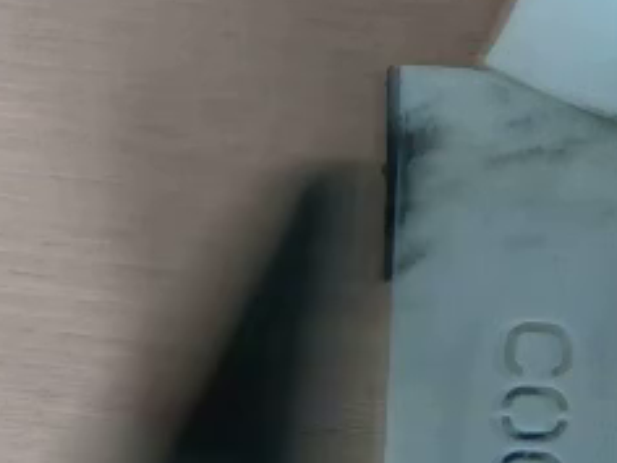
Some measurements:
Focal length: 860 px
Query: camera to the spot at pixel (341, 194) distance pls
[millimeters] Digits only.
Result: 136
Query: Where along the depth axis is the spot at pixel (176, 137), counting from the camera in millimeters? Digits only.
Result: 143
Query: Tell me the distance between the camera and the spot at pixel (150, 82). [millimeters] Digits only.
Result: 144
